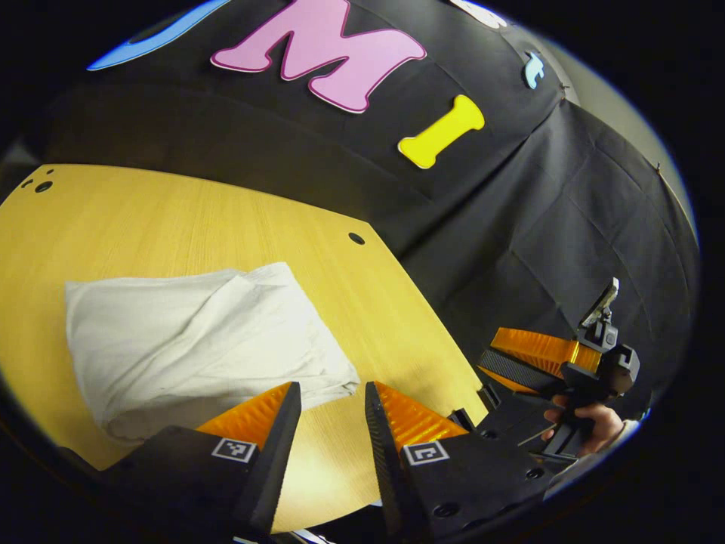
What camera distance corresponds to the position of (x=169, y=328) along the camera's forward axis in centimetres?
19.1

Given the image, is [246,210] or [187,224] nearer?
[187,224]

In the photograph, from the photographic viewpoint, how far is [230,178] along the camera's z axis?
1.570ft

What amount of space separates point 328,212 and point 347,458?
0.658 metres

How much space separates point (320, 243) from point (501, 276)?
0.588 m

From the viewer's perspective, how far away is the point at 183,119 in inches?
10.89

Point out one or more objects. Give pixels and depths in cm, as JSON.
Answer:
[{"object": "wooden table", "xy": [171, 219], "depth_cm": 31.6}, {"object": "pale trousers", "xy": [194, 343], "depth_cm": 19.5}]

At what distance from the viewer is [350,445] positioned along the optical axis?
216mm

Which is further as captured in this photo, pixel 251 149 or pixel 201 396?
pixel 251 149

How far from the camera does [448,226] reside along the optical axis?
2.476ft

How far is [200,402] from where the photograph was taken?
0.507 ft

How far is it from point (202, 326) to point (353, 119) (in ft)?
1.709

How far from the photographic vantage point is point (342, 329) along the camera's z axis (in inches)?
14.83

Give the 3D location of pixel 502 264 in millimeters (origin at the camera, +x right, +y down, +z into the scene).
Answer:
(446, -27, 674)

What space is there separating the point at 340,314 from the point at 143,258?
1.096 ft

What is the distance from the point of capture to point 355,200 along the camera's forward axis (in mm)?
668

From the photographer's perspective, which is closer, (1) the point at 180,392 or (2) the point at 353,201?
(1) the point at 180,392

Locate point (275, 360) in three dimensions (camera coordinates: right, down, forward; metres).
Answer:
(-0.097, 0.114, 0.244)
